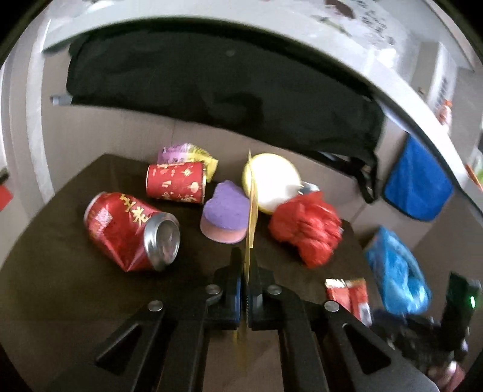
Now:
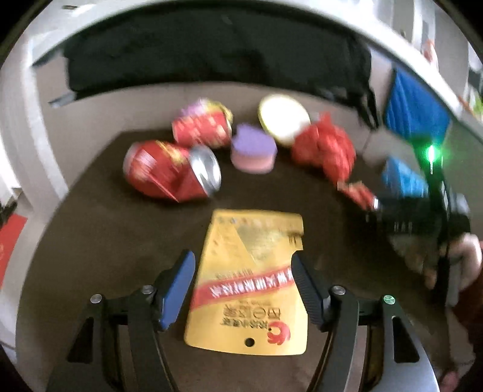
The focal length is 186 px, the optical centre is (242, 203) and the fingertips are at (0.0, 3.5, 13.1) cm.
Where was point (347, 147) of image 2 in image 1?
[333, 226]
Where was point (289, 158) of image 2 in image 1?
[267, 228]
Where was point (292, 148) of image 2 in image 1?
[272, 218]
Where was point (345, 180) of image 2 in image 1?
[323, 264]
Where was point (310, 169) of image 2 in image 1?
[287, 247]
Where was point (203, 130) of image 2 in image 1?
[175, 183]
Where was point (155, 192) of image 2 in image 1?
[107, 252]
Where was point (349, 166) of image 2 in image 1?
[330, 248]
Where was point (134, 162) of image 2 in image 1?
[91, 215]
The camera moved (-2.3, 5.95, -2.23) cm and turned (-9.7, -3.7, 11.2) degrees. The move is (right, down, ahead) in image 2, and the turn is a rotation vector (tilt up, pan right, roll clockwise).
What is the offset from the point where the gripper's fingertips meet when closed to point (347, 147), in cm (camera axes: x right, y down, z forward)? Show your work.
Match in image 1: (333, 226)
Lens distortion: too large to triangulate
Estimated depth ≈ 26.3 cm
Right of the camera ≈ 17.5 cm
Down from the camera ≈ -9.4 cm
Offset = (right, down, depth) - fingertips = (17.5, -9.4, 26.3) - (0.0, 3.5, 13.1) = (17.5, -12.9, 13.2) cm
If I closed now, would that point be between the fingertips? no
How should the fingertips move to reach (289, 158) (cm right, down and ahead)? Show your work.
Match in image 1: (267, 228)
Lens distortion: too large to triangulate
Estimated depth ≈ 31.1 cm
Right of the camera ≈ 8.3 cm
Down from the camera ≈ -7.9 cm
Offset = (right, down, depth) - fingertips = (8.3, -7.9, 31.1) - (0.0, 3.5, 13.1) = (8.3, -11.4, 18.0) cm
If I closed now, would that point be between the fingertips? no
